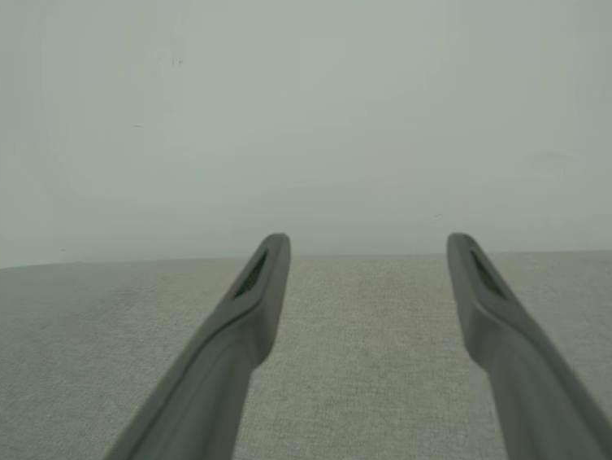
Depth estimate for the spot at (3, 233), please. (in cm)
Looks like 91.4 cm.
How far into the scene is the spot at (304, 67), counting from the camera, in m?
0.582 m, roughly.
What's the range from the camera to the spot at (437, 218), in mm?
612 mm from the camera.
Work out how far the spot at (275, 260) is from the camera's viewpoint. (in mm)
The camera is 100 mm from the spot at (275, 260).
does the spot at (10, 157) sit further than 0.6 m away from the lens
yes
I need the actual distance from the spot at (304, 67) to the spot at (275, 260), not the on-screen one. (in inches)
21.3 in or so.
